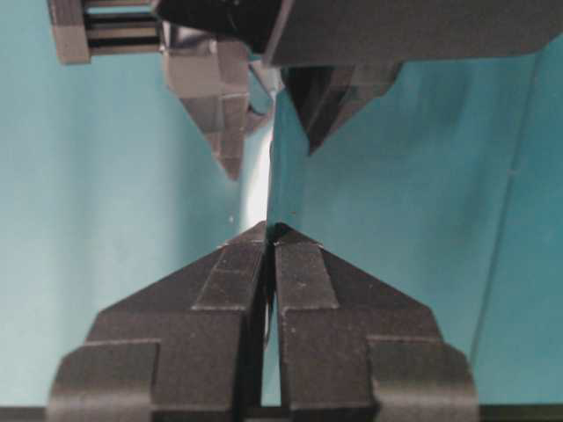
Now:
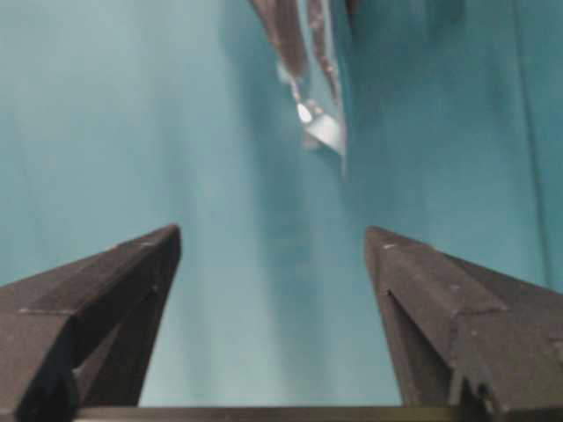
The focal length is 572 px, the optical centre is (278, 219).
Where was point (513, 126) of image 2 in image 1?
[473, 237]
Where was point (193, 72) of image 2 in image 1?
[117, 99]
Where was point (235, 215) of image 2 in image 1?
[143, 270]
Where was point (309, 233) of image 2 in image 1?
hidden
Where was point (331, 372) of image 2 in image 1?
out of view
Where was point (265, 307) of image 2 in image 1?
hidden
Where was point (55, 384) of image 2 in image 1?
on the gripper
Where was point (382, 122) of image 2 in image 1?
[333, 205]
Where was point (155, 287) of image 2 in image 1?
on the gripper
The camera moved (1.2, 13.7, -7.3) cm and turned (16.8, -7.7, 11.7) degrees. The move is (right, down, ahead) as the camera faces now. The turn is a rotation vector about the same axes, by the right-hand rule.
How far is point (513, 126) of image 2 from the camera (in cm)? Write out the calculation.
In image 1: (473, 237)
Lens distortion: small
Without the rotation = (473, 237) rotated by (-16.8, 7.7, -11.7) degrees = (592, 363)
Shift in y = 363 - 126 = 237 px
Pixels from centre = 363 - 219 = 144 px
Depth = (focal length × move down - pixels from centre × move ahead) / shift = (572 × 13.7 - 144 × (-7.3)) / 237 = (7836.4 - (-1051.2)) / 237 = 8887.6 / 237 = 37.5 cm
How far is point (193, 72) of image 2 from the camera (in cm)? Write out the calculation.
In image 1: (117, 99)
Lens distortion: small
Without the rotation = (117, 99) rotated by (-16.8, 7.7, -11.7) degrees = (195, 295)
Shift in y = 295 - 72 = 223 px
Pixels from centre = 295 - 219 = 76 px
Depth = (focal length × move down - pixels from centre × move ahead) / shift = (572 × 13.7 - 76 × (-7.3)) / 223 = (7836.4 - (-554.8)) / 223 = 8391.2 / 223 = 37.6 cm
